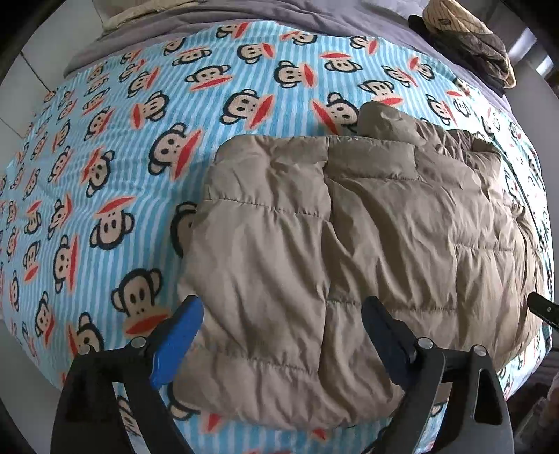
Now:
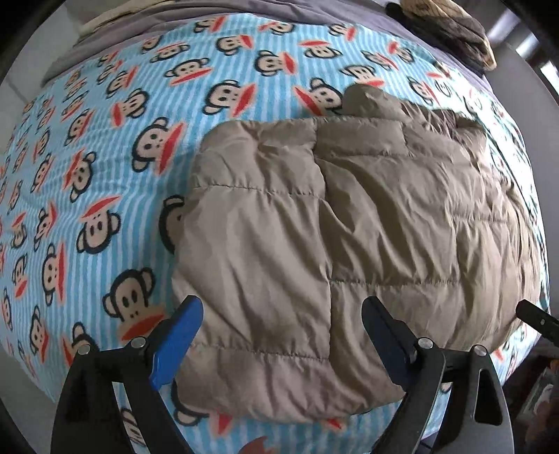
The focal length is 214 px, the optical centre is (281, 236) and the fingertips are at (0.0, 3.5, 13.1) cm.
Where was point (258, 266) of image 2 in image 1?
[259, 281]
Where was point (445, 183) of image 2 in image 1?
[452, 210]
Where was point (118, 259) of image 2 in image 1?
[129, 257]
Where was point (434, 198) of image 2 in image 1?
[438, 226]
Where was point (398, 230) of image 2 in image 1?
[398, 258]
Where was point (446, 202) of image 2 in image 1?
[450, 230]
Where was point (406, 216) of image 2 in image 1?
[407, 244]
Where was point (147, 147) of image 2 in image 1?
[165, 152]
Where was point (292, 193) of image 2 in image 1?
[298, 213]
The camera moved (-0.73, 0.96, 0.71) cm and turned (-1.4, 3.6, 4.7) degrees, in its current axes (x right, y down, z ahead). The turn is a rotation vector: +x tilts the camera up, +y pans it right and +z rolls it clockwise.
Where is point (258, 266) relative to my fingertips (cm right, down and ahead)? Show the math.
In image 1: (259, 281)
Lens distortion: small
Without the rotation = (259, 281) rotated by (1.4, -3.6, -4.7) degrees = (249, 278)
Disparity in y = 278 - 266 = 12 px
Pixels from centre = 278 - 236 = 42 px
Depth = (focal length * move down - pixels from centre * move ahead) / disparity = (214 * 0.96 - 42 * 0.71) / 12 = (205.44 - 29.82) / 12 = 175.62 / 12 = 14.6 cm
Right of the camera = (x - centre x) * depth / focal length = (258 - 281) * 14.6 / 214 = -1.6 cm
Down from the camera = (y - centre y) * depth / focal length = (266 - 236) * 14.6 / 214 = 2.0 cm
From the fingertips = (right, down, depth) - fingertips = (-1.6, 2.0, 14.6) - (0.0, 3.5, 13.1) = (-1.6, -1.5, 1.5) cm
Between the fingers? no
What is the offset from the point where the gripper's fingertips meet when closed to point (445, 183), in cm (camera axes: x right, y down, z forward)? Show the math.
In image 1: (452, 210)
Lens distortion: too large to triangulate
Estimated depth: about 14.2 cm
Right of the camera: about 14.3 cm
Down from the camera: about -4.7 cm
From the fingertips = (right, down, depth) - fingertips = (14.3, -4.7, 14.2) - (0.0, 3.5, 13.1) = (14.3, -8.2, 1.1) cm
Between the fingers? no
